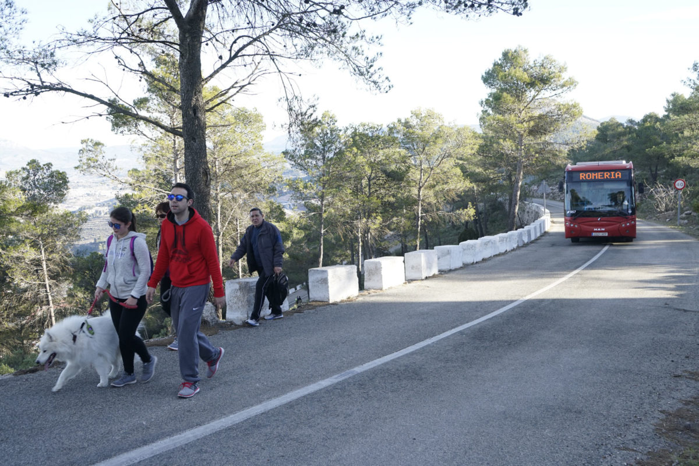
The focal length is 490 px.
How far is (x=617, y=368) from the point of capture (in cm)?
529

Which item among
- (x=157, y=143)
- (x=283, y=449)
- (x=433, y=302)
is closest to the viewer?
(x=283, y=449)

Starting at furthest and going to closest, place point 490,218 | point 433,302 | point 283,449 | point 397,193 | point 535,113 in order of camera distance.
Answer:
point 490,218
point 397,193
point 535,113
point 433,302
point 283,449

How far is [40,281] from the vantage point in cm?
2470

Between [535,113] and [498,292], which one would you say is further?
[535,113]

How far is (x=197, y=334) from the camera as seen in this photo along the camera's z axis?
15.8 ft

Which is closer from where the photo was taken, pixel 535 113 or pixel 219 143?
pixel 219 143

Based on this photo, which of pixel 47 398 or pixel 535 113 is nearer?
pixel 47 398

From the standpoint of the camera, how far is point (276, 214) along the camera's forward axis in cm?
3055

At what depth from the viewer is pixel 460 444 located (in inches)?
139

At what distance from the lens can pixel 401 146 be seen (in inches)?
1363

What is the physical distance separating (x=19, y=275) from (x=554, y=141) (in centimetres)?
3117

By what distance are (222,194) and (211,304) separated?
59.1 feet

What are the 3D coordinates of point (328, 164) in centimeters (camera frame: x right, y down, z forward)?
(-131, -433, 3130)

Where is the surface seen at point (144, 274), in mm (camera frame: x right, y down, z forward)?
(-1954, 391, 4707)

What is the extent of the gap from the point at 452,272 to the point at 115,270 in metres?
11.0

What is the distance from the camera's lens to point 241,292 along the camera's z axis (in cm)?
798

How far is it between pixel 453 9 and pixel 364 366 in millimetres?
6923

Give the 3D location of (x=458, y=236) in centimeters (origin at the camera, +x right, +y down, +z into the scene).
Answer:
(1224, 42, 5544)

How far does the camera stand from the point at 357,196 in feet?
109

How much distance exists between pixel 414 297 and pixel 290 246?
31160 mm

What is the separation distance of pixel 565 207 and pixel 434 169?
14.5m

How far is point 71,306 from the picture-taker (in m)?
27.0
